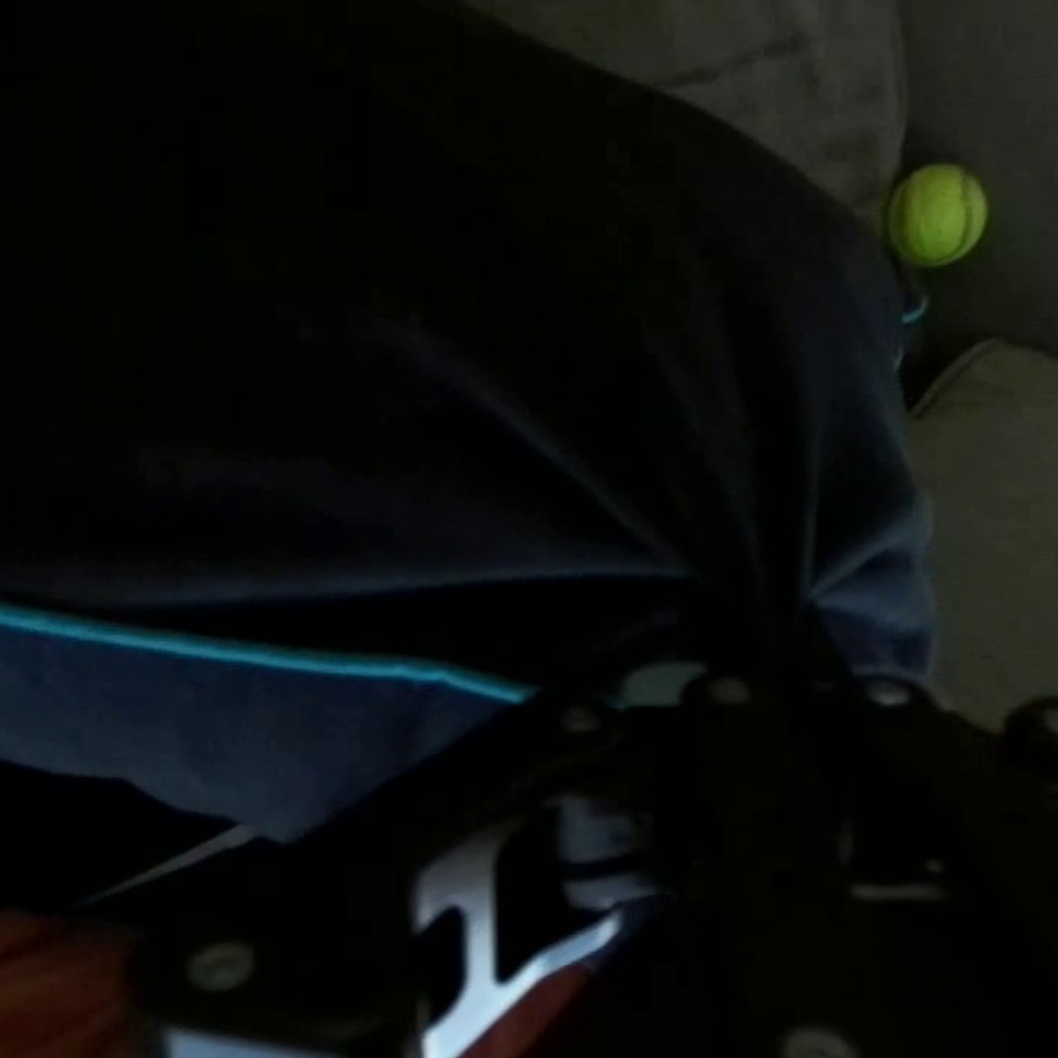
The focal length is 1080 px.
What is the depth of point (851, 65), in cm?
66.2
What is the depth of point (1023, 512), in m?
0.60
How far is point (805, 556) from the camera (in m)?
0.13
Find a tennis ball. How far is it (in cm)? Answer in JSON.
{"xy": [938, 200], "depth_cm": 68.4}
